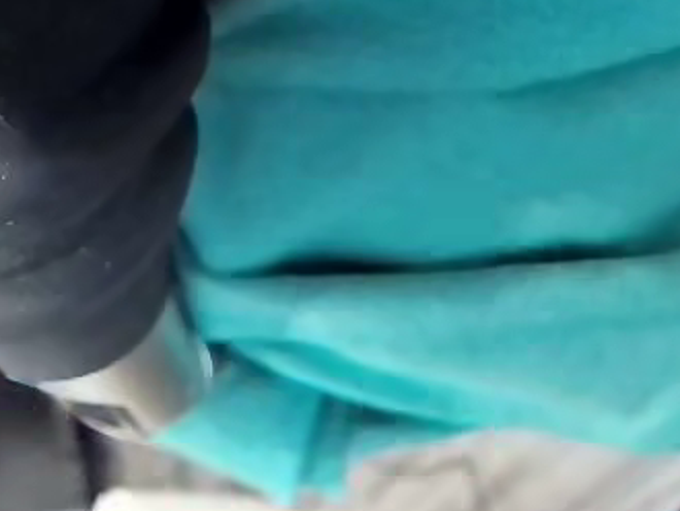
From the teal cloth at (540, 192) to the spot at pixel (619, 367) it is 4.1 cm.
Weighing the spot at pixel (425, 36) against the teal cloth at (540, 192) for camera distance, the nearer is the spot at pixel (425, 36).
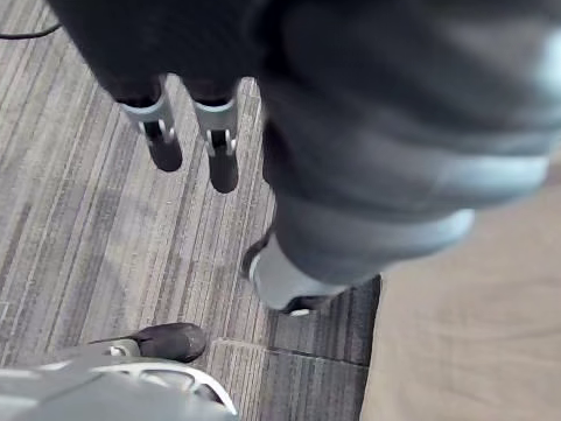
From the spot at pixel (259, 364) to the spot at pixel (69, 374) it is 43.8 cm.
Weighing the striped carpet at (16, 170) against the spot at pixel (69, 374) for camera distance, the nearer is the spot at pixel (69, 374).
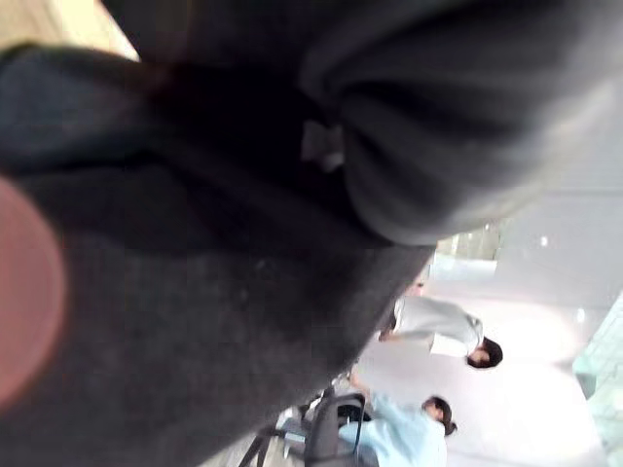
From the black cloth at (196, 291) to the spot at pixel (40, 40) it is 14.1 cm.
Weighing the spot at pixel (40, 40) against the black cloth at (196, 291) for camera distance, the nearer is the black cloth at (196, 291).
